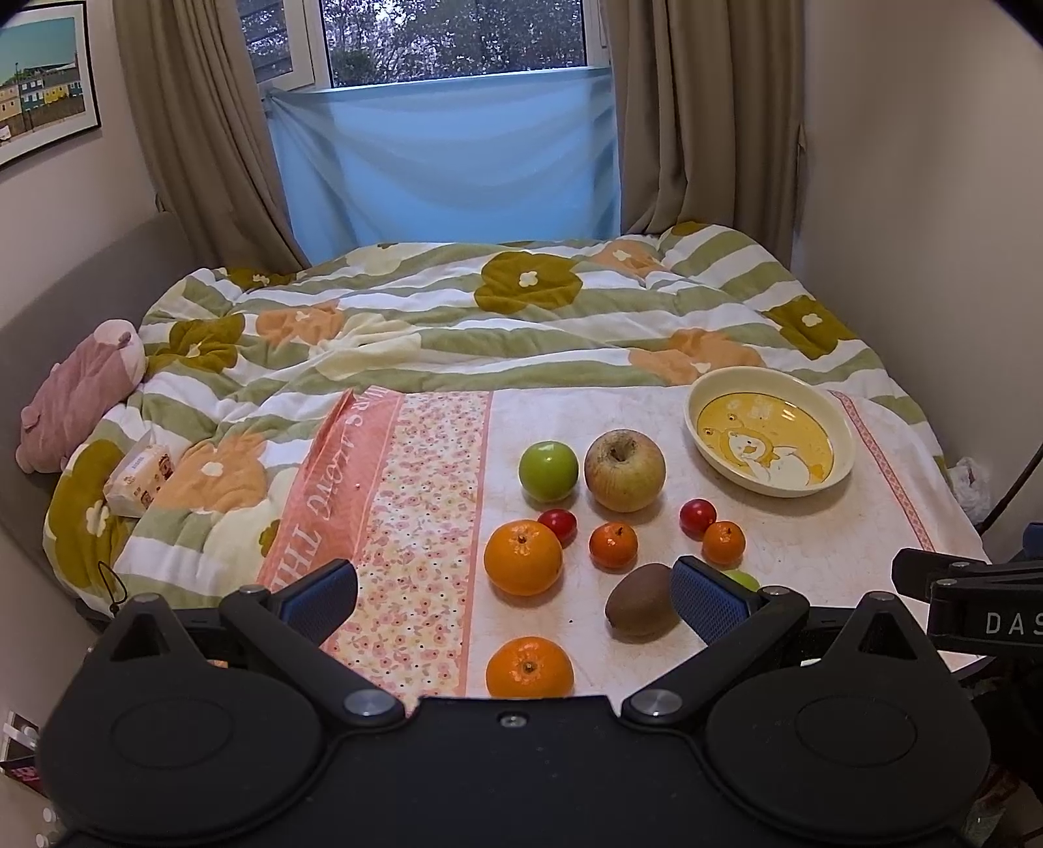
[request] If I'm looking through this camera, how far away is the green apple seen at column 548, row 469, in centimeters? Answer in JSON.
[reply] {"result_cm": 43.1}
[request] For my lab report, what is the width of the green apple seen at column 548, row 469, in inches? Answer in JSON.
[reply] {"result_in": 2.1}
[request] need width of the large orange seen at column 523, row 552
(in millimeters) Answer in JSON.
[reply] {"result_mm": 61}
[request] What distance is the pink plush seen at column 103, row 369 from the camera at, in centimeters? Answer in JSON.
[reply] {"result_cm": 76.0}
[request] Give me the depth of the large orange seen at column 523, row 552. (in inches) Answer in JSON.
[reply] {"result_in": 14.3}
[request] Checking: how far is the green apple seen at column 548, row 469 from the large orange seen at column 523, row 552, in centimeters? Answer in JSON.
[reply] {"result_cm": 9.3}
